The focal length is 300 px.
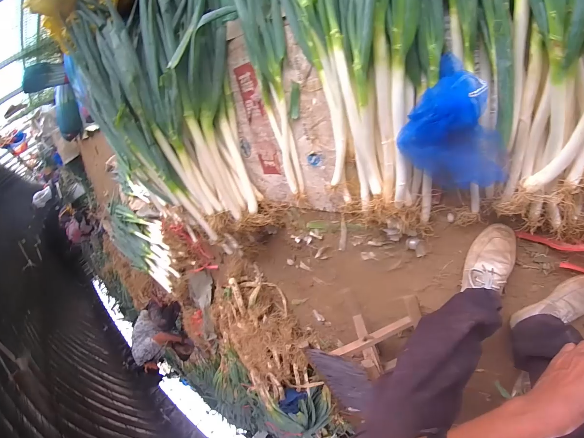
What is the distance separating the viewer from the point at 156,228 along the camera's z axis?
171.9 centimetres

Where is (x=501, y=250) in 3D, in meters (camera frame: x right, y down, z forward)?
(0.410, 0.058, 0.480)

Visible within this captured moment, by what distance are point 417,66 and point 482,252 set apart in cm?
39.1

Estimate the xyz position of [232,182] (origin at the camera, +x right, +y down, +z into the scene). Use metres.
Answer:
(-0.184, -0.110, 0.891)

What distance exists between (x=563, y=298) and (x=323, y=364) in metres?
0.630

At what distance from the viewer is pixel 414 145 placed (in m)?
0.479

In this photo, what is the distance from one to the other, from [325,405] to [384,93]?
57.31 inches

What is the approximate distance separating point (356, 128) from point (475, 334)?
41.6 centimetres

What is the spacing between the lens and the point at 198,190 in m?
0.896

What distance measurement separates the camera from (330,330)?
3.664 ft

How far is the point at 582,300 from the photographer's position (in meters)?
0.379

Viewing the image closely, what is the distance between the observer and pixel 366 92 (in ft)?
1.582

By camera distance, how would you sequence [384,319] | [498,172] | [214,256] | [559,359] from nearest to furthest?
[559,359]
[498,172]
[384,319]
[214,256]

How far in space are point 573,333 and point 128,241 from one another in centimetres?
236.9

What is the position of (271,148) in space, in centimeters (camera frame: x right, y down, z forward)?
(-6.1, -19.5, 81.1)

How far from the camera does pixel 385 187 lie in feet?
1.884

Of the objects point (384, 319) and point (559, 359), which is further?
point (384, 319)

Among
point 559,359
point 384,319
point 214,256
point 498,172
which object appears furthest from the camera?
point 214,256

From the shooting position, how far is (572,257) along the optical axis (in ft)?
1.271

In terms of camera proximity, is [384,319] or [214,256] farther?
[214,256]

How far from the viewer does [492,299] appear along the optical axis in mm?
463

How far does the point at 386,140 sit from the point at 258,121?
15.86 inches
